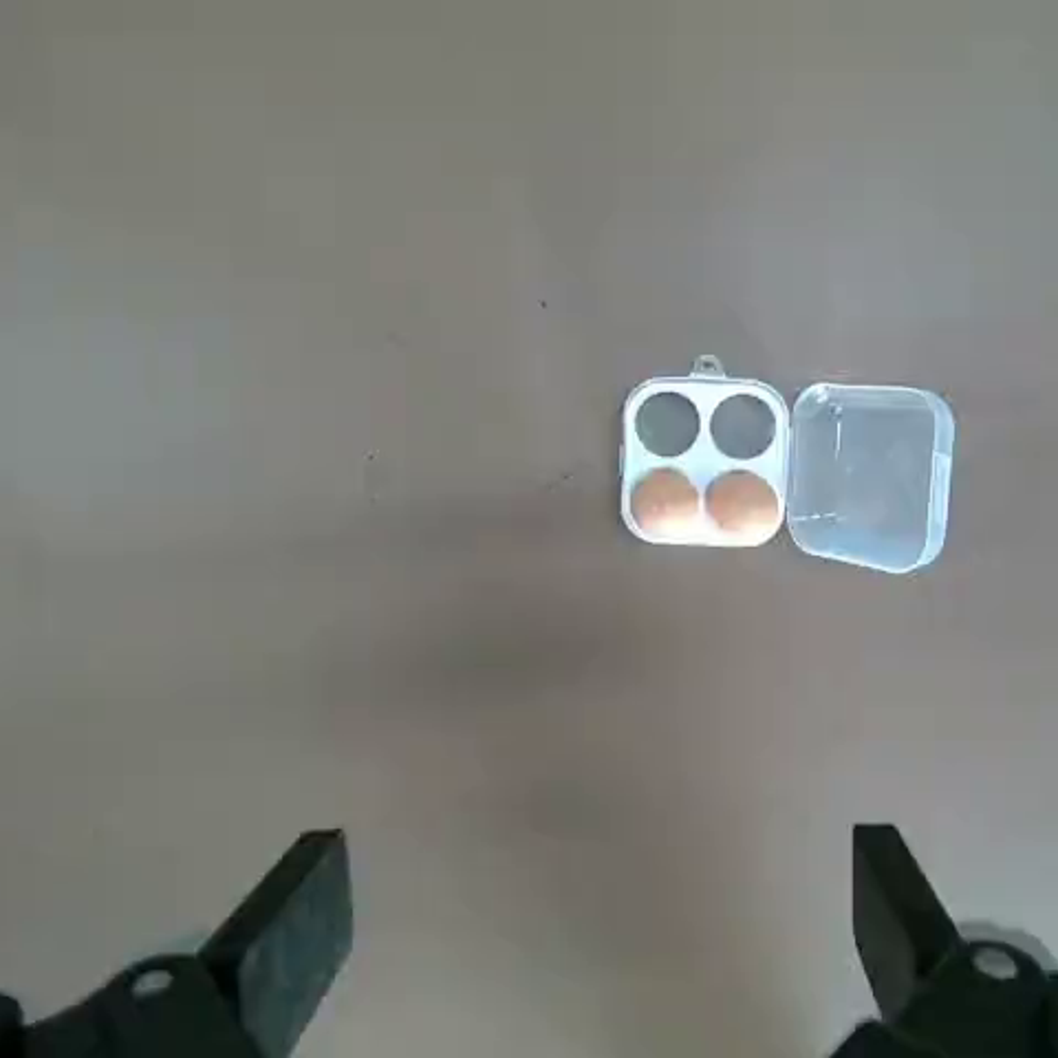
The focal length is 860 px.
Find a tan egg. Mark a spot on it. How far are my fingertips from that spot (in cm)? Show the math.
Where the fingertips would meet: at (608, 831), depth ≈ 15.6 cm
Tan egg: at (743, 505), depth ≈ 52.2 cm
Forward = object depth − fingertip depth = 52.2 − 15.6 = 36.6 cm
Right of the fingertips ≈ 6.3 cm
Down from the fingertips ≈ -7.1 cm
Straight-line distance = √(forward² + right² + down²) = √(36.6² + 6.3² + (-7.1)²) = 37.8 cm
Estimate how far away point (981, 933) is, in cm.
60.3
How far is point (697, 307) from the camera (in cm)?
54.6
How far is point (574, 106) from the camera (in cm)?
53.1
